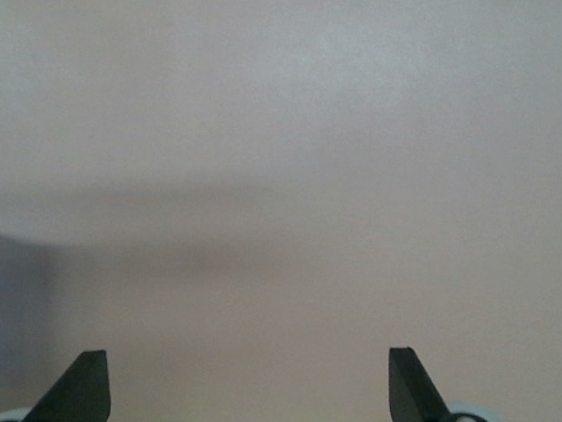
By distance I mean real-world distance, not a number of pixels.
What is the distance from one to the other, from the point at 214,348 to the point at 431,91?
47.0cm

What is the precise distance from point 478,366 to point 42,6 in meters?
0.782

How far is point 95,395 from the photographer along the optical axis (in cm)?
14.2

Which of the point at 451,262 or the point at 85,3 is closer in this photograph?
the point at 85,3

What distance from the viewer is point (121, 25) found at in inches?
23.72

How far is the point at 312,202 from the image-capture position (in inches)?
25.72

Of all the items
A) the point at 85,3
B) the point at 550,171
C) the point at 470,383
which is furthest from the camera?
the point at 470,383

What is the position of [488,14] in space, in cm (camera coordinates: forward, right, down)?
(60.0, 27.0, -25.5)

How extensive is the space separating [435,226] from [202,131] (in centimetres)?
34.6

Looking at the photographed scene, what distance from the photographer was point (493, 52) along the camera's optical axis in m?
0.610

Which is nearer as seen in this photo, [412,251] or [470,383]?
[412,251]

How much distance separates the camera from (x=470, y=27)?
1.979ft

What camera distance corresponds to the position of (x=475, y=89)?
24.43 inches

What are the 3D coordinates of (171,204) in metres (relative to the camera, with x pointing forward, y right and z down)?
(0.654, -0.150, -0.009)

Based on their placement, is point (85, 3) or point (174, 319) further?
point (174, 319)

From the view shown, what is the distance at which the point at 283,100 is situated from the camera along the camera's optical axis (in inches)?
24.55

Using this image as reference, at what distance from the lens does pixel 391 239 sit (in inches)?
26.17

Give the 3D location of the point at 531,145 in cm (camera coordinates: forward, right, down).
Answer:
(63.7, 34.0, -8.8)

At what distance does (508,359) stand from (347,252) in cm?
29.0

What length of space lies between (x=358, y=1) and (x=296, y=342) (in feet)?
1.561

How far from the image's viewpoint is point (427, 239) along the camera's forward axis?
665 mm

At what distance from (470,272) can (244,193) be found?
0.337 metres

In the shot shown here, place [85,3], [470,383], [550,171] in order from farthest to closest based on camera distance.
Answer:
1. [470,383]
2. [550,171]
3. [85,3]
